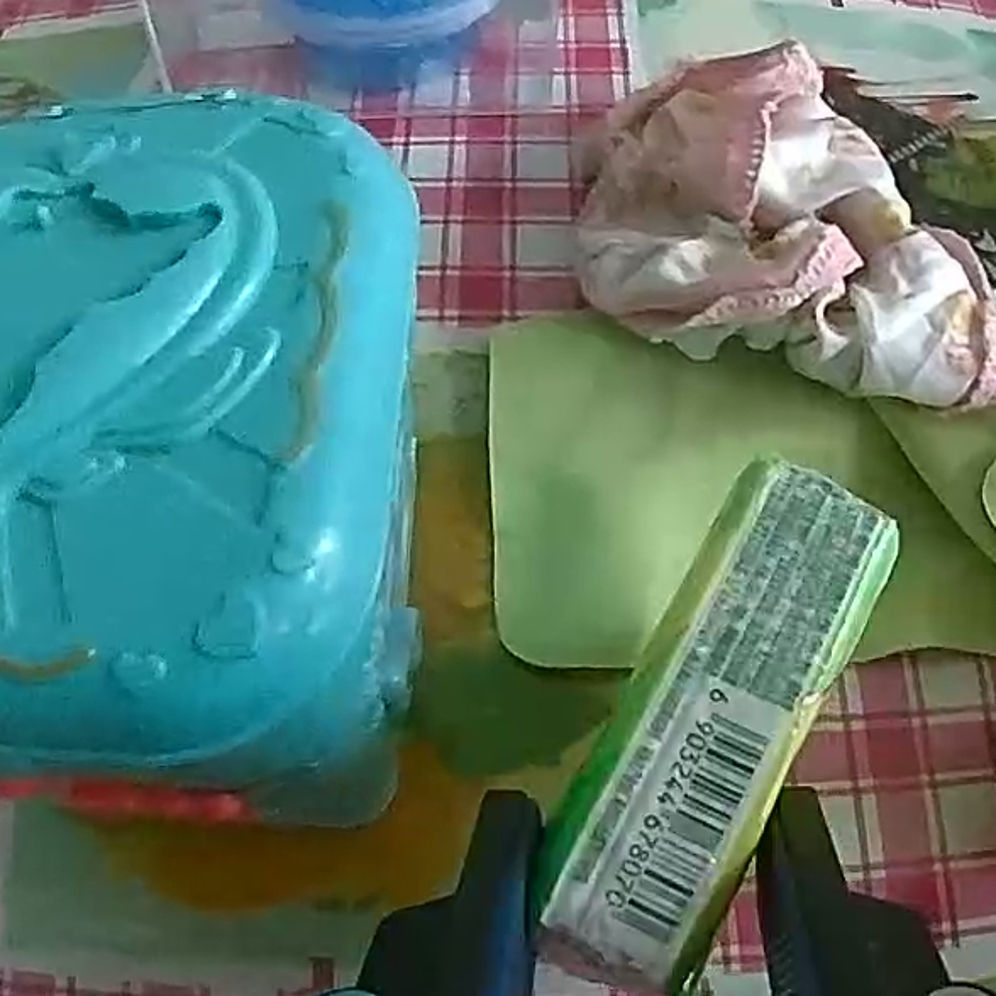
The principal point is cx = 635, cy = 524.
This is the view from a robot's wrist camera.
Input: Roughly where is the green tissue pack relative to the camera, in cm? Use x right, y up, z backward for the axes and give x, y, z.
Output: (1.2, -1.4, -11.6)
